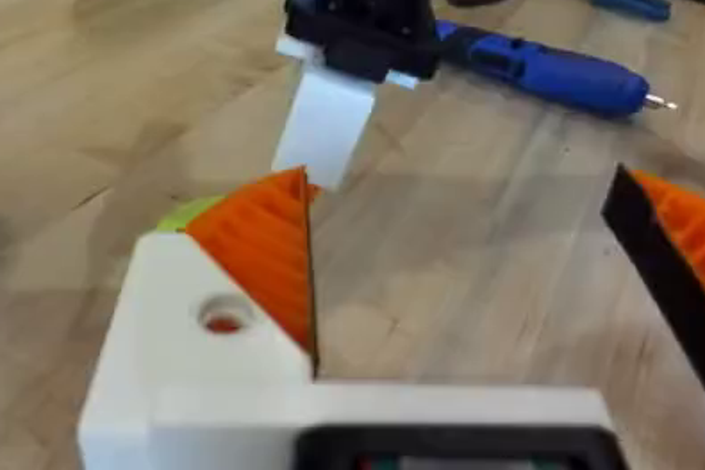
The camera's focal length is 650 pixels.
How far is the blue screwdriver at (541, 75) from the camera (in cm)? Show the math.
Physical span ~ 4.7 cm
Edges: (535, 98), (550, 46)
Span in pixels = sqrt((550 - 535)**2 + (98 - 46)**2) = 54 px
Depth = focal length * physical span / span in pixels = 650 * 4.7 / 54 = 56.6 cm
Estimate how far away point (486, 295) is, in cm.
38.6
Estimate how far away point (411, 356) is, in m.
0.34
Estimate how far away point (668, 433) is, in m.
0.32
